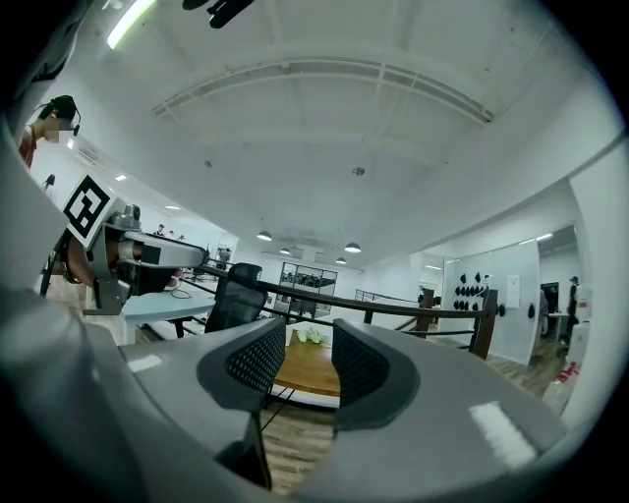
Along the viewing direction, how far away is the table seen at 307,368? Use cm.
around 57.8 cm
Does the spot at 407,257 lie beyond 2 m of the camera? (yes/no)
yes
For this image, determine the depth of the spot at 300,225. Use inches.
around 211.9 in
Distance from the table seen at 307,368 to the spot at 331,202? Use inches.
around 156.2 in
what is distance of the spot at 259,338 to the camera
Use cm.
around 7.2 cm
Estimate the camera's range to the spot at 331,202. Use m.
around 4.064 m
